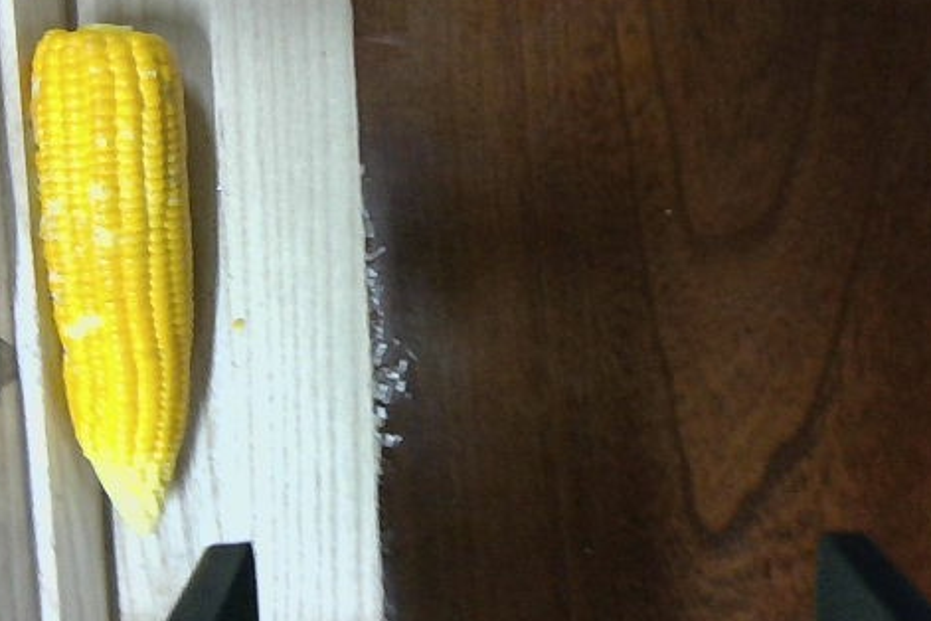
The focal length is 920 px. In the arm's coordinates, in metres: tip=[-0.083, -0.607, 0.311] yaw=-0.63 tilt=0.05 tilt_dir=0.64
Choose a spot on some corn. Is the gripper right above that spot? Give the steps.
Corn: at (107, 97)
Going straight down, the gripper lands at: (498, 403)
Offset right in the picture ~ -0.133 m
Offset up in the picture ~ 0.096 m
Picture right, in the arm's axes = (cos(yaw), sin(yaw)) = (cos(-0.63), sin(-0.63)) = (0.808, -0.589)
Picture up, in the arm's axes = (-sin(yaw), cos(yaw)) = (0.589, 0.808)
Move = offset right * picture right + offset up * picture up = -0.133 * (0.808, -0.589) + 0.096 * (0.589, 0.808) = (-0.051, 0.156) m
Target = tip + move = (-0.083, -0.607) + (-0.051, 0.156) = (-0.134, -0.451) m
Distance to move = sqrt((-0.051)**2 + 0.156**2) = 0.164 m
Lined up (within 0.02 m)? 0.164 >= 0.02, so no
